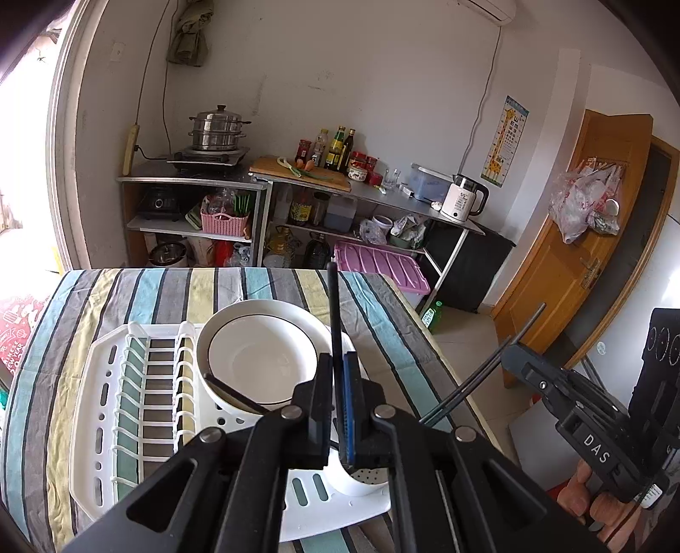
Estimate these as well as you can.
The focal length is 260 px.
[request] Tell me the distance between the spot at pixel [233, 221] and the spot at pixel [138, 308]. (in metres) Reply in plain English.
[reply] Around 0.796 m.
[request] Give me the difference in range between the spot at pixel [483, 288] and the spot at pixel [412, 131], the first being farther. (in metres) Reply in plain English.
[reply] The spot at pixel [483, 288] is farther by 0.550 m.
[request] How far does the camera sit from the spot at pixel [233, 221] (metres)? Reply in plain English.
[reply] Roughly 1.045 m from the viewpoint.
[request] Give me the range from the camera to the spot at pixel [138, 308]. (in metres) Reply in plain English.
[reply] The spot at pixel [138, 308] sits about 0.333 m away.
[request] please estimate depth for the spot at pixel [284, 233]
(in metres) Reply in plain English.
[reply] About 1.477 m.
[request] Report the depth value at the spot at pixel [161, 252]. (in metres) Reply in plain English.
[reply] That's 1.184 m.
[request] How far away does the spot at pixel [351, 434] sit from the point where this was shot (metres)? Reply in plain English.
[reply] Around 0.071 m.
